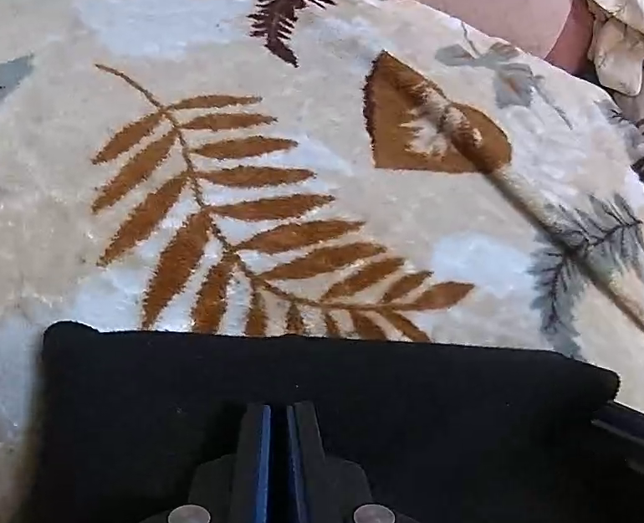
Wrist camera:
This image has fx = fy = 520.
How far off is the spot at column 632, row 10 from whoever took this picture? Use inches. -> 18.5
How far off is the spot at column 562, row 154 from whoever took this picture? Use inches. -> 13.6
How far off is the spot at column 333, row 23 from whoever took this picture? Use inches. -> 12.5
